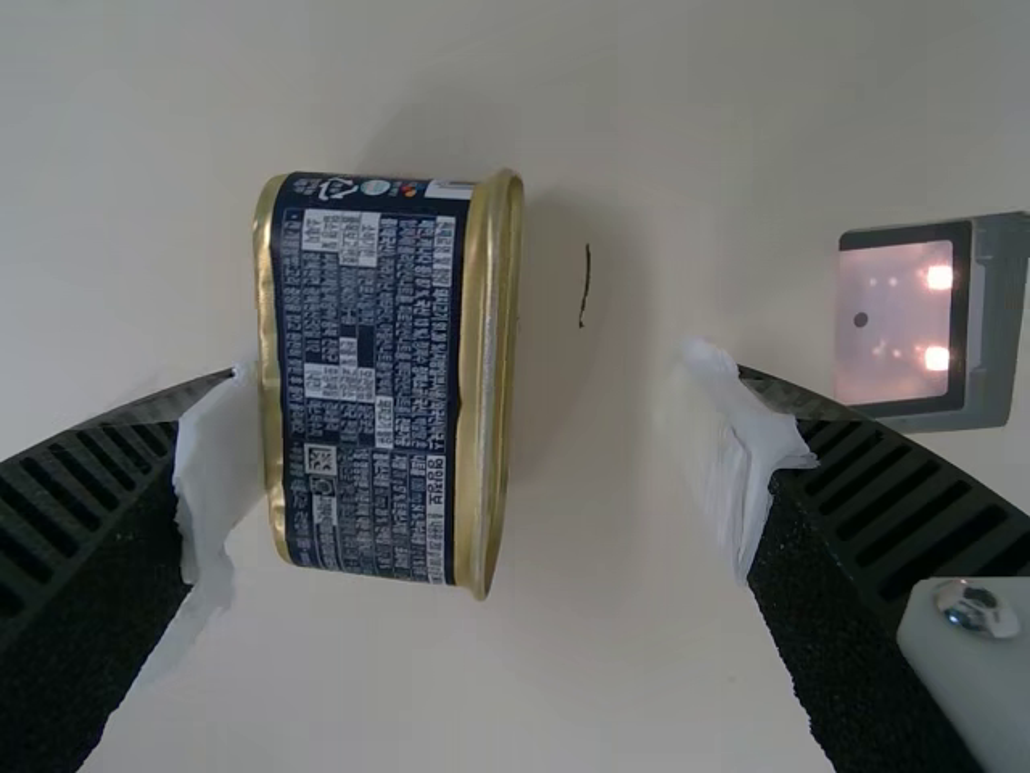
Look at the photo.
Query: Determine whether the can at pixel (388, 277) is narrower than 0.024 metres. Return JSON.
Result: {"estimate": false}
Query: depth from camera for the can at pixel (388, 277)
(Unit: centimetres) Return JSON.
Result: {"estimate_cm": 12.4}
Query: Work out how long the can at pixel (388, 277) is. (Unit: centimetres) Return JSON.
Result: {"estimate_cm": 8.7}
